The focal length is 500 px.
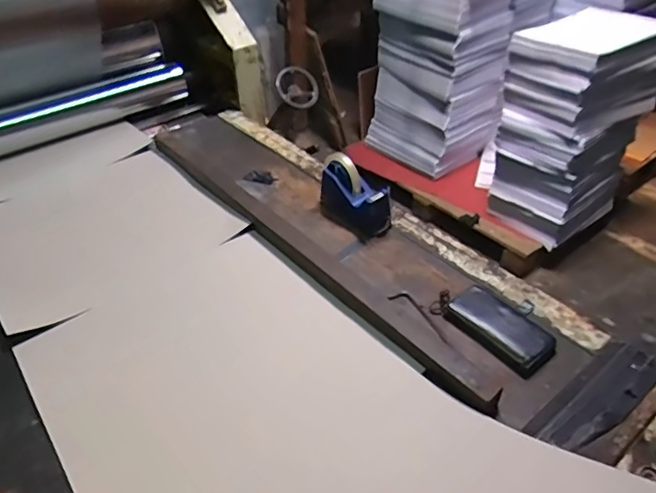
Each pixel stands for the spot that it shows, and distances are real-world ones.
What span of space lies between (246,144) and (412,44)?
50.87 inches

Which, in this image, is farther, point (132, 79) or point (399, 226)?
point (132, 79)

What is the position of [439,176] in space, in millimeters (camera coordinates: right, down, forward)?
(590, -369, 2650)

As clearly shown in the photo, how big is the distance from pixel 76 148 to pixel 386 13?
1566mm

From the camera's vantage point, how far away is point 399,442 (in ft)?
2.211

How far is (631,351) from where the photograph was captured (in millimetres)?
726

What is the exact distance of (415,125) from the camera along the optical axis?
2.531 m

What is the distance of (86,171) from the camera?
3.980 feet

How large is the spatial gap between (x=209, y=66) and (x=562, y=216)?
1436mm

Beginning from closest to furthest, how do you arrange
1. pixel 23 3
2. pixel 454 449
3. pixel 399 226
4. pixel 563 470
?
pixel 563 470
pixel 454 449
pixel 399 226
pixel 23 3

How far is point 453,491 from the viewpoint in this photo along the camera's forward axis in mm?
635

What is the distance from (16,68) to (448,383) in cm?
121.2

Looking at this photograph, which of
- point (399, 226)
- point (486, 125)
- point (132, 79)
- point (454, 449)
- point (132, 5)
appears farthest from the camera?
point (486, 125)

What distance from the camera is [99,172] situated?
121.4cm

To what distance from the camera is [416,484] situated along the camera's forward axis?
2.154ft

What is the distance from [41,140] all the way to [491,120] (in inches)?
79.22

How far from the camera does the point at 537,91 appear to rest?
185.7 centimetres

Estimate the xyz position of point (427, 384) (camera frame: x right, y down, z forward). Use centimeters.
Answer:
(13.9, 19.2, 70.0)

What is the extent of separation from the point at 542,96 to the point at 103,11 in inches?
57.48

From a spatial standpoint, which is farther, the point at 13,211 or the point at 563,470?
the point at 13,211

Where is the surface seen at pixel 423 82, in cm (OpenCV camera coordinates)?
(45.3, -78.0, 238.3)

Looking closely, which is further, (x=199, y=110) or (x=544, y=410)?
(x=199, y=110)

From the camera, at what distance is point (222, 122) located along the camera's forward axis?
1422mm
